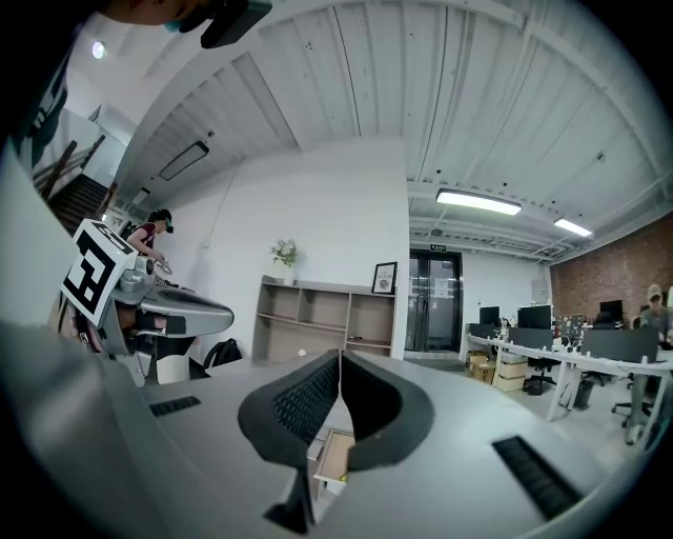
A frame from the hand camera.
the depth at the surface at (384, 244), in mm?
1073 millimeters.
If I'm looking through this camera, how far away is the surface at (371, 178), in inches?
48.3 inches.
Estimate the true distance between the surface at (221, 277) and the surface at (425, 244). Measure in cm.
369.4 centimeters.
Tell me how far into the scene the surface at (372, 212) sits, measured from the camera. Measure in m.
1.150 meters.
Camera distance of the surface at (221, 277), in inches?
52.3 inches.
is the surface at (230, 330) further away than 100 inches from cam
No.
